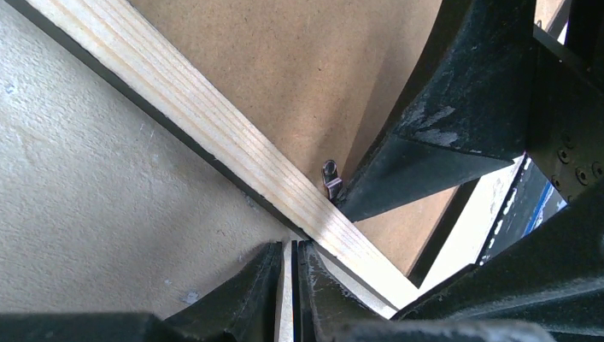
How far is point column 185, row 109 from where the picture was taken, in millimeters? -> ~103 mm
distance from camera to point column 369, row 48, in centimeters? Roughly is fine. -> ~15 cm
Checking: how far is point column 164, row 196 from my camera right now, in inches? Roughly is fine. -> ~5 in
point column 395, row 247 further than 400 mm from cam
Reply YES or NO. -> NO
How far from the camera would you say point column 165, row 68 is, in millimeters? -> ~99 mm
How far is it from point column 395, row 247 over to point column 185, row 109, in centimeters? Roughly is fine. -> ~14 cm
